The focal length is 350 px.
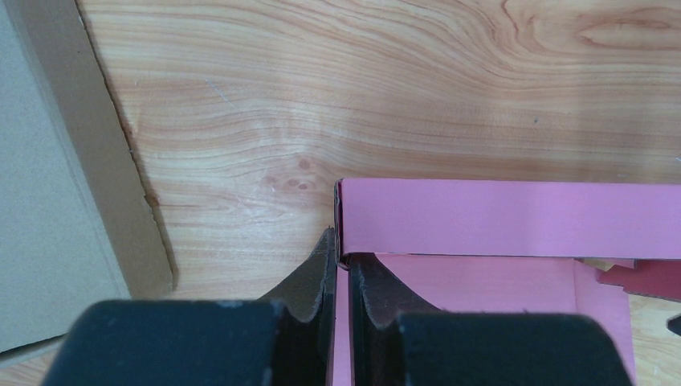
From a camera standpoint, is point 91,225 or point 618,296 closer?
point 91,225

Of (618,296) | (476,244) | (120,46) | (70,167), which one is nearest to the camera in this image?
(476,244)

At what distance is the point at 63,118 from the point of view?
0.464ft

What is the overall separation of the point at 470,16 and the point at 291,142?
0.362ft

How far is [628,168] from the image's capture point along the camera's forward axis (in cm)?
18.6

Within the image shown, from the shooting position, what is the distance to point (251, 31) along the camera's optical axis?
0.170 metres

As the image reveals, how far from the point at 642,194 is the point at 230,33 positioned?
179 mm

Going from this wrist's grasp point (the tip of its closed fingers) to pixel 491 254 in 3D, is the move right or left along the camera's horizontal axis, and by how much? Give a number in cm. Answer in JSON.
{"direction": "right", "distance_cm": 4.3}

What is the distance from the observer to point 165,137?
0.570ft

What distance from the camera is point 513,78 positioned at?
0.583 ft

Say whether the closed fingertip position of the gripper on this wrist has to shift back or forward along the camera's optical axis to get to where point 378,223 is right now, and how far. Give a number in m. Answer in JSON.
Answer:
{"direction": "back", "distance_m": 0.048}

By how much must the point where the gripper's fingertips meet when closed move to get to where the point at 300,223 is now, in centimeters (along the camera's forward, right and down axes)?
(3.2, -2.3, -0.3)

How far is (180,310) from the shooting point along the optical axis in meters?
0.033

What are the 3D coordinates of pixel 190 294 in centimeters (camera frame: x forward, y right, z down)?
(18.3, -8.3, 5.2)

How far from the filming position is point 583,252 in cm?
9.9

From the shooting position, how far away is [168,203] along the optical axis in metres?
0.177

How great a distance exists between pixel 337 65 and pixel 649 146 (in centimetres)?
17.2

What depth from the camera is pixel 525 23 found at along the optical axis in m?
0.175

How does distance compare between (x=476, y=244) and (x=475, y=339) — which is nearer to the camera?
(x=475, y=339)

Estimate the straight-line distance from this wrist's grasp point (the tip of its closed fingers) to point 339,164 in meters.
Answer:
0.045

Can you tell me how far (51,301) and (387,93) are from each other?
0.178 m

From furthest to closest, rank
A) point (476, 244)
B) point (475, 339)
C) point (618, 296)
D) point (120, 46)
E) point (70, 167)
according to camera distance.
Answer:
1. point (618, 296)
2. point (120, 46)
3. point (70, 167)
4. point (476, 244)
5. point (475, 339)

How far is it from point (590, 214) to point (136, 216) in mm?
182

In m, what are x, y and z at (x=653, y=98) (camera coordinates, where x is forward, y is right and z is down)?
(0.182, 0.163, -0.052)

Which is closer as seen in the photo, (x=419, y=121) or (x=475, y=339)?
(x=475, y=339)

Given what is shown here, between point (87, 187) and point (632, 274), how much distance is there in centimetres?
23.7

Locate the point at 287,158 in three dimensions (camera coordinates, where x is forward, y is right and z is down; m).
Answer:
(0.177, -0.030, -0.019)
